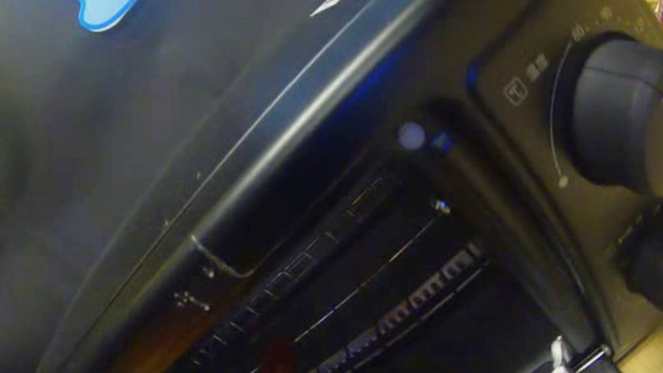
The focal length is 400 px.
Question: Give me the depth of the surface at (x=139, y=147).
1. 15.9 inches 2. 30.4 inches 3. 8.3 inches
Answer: 1. 15.9 inches

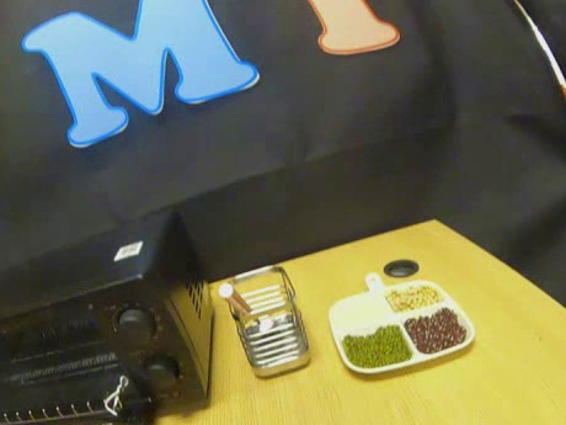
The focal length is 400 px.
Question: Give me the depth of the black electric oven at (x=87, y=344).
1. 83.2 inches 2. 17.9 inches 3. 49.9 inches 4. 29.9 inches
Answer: 2. 17.9 inches

